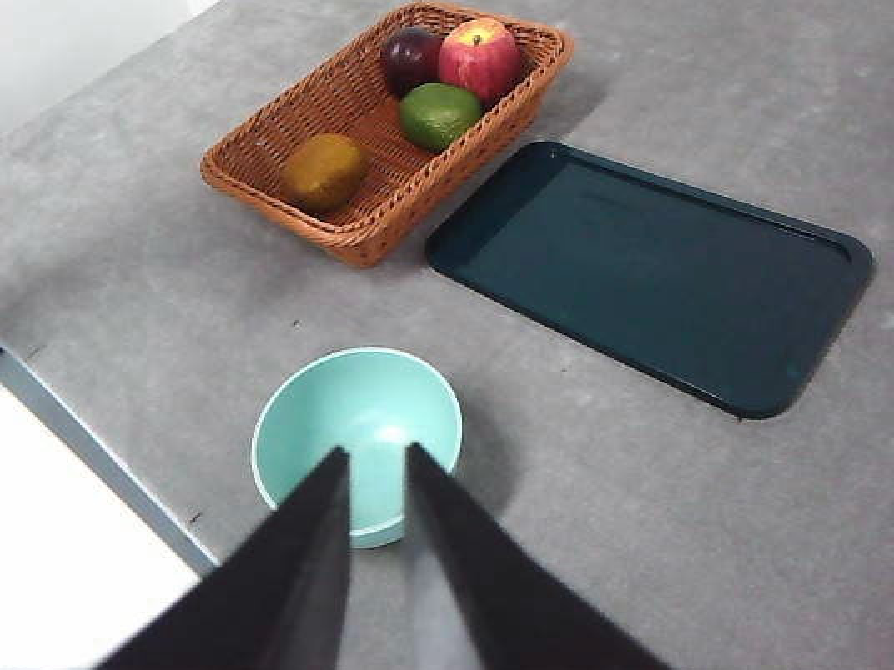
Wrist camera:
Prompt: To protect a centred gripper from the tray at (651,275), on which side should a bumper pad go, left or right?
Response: right

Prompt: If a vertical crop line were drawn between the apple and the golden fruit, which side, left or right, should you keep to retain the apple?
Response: right

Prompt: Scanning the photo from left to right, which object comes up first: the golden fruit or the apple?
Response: the golden fruit

